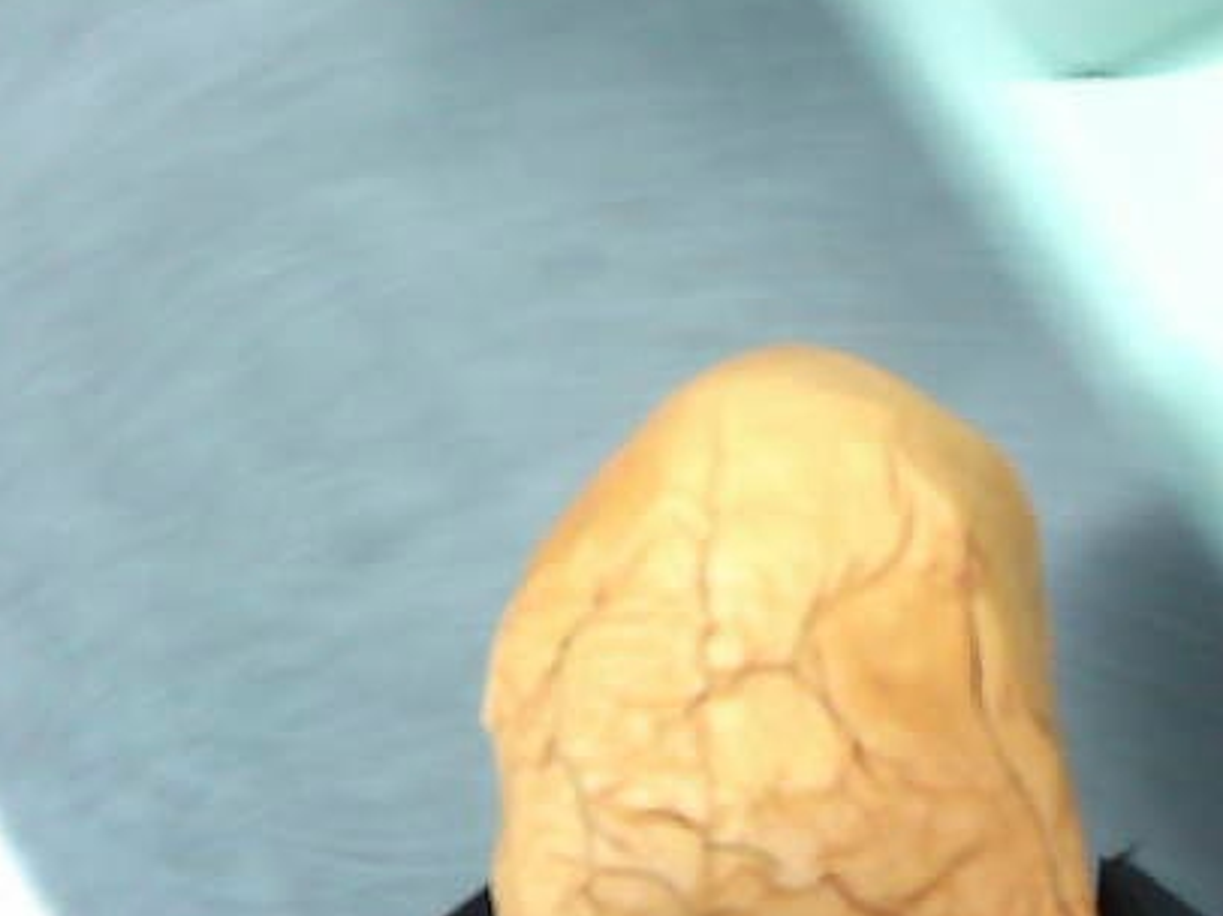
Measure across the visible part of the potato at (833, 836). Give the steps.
Real size ≈ 4.7 cm
Opposite edges: (496, 884), (1074, 803)
Size in the image = √((1074 - 496)² + (884 - 803)²) = 584 px
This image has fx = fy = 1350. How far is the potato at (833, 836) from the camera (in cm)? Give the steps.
Depth = focal length · real size / size in the image = 1350 · 4.7 / 584 = 10.9 cm
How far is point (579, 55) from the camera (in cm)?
26.1
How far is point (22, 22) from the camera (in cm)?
27.0
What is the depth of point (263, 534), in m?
0.255
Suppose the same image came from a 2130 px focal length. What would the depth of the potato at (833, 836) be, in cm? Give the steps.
Depth = focal length · real size / size in the image = 2130 · 4.7 / 584 = 17.1 cm
